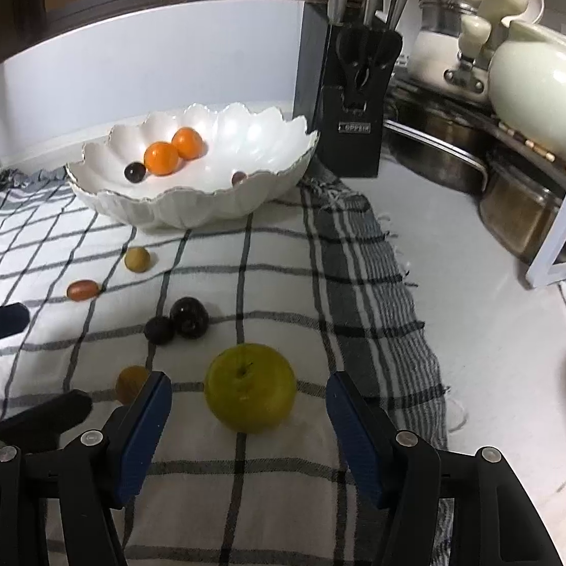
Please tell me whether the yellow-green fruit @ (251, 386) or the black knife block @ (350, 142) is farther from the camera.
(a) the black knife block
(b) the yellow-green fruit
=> (a)
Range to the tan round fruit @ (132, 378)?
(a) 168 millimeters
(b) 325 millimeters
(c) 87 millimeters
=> (a)
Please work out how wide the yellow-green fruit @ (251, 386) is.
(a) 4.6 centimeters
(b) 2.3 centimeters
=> (a)
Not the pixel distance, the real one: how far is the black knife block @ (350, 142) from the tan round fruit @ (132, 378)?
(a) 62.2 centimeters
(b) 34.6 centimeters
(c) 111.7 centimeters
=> (b)
